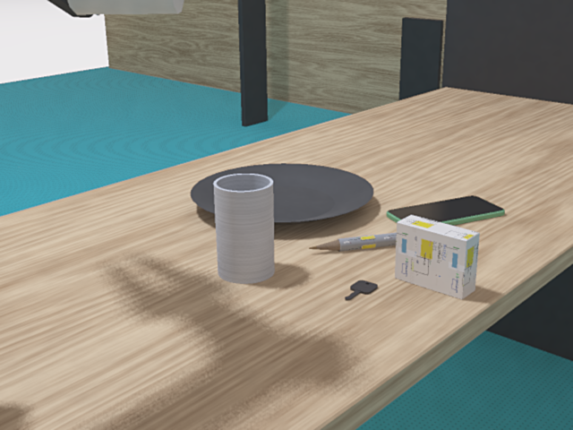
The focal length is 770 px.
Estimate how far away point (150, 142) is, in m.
3.815
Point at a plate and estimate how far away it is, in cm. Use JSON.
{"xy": [298, 191], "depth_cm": 114.3}
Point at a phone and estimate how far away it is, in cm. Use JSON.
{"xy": [450, 210], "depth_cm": 104.4}
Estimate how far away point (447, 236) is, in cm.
80.2
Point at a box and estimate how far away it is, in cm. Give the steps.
Pixel: (437, 256)
Endpoints: (396, 246), (476, 267)
Apparent size = √((476 − 396)² + (267 − 246)²) = 83 px
Physical size ≈ 9.0 cm
Depth = focal length × physical size / apparent size = 770 × 9.0 / 83 = 83.5 cm
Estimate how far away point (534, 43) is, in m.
1.710
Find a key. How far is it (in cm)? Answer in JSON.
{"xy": [361, 288], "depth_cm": 83.4}
